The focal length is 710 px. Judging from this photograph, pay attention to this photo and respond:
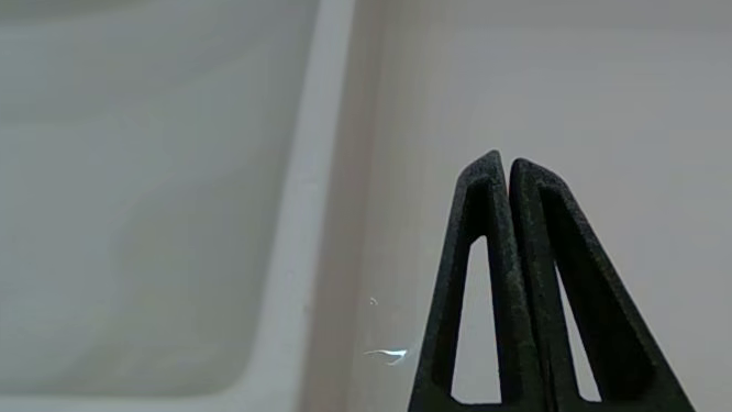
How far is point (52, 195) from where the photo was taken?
37.5 centimetres

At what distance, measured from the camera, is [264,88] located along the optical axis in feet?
1.146

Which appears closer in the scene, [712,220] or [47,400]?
[47,400]

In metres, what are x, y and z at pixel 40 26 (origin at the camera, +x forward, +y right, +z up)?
(0.448, -0.191, 0.106)

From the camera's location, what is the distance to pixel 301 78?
0.292 meters

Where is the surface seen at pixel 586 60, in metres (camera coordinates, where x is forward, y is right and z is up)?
(0.332, 0.106, 0.070)

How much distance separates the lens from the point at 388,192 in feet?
0.994

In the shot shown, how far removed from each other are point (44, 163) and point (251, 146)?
0.126 m

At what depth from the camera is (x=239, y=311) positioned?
30.7 cm

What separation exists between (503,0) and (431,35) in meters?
0.045

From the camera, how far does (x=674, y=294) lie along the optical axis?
0.857 feet

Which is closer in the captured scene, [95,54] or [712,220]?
[712,220]

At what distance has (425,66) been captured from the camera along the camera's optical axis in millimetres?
340

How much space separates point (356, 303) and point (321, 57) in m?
0.096

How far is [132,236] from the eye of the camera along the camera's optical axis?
0.346 metres

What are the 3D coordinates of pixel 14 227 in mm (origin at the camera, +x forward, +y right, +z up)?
(367, -168, -11)

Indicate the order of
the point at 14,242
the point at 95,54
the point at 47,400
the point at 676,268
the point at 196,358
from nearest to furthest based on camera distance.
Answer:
the point at 47,400, the point at 676,268, the point at 196,358, the point at 14,242, the point at 95,54

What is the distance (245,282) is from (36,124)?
0.176m

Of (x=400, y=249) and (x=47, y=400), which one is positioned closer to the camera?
(x=47, y=400)

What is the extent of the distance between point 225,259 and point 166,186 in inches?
2.38

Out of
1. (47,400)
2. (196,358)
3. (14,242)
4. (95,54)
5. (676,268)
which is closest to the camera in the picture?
(47,400)

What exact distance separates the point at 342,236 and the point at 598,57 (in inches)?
6.41

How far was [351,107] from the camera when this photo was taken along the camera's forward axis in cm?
28.5
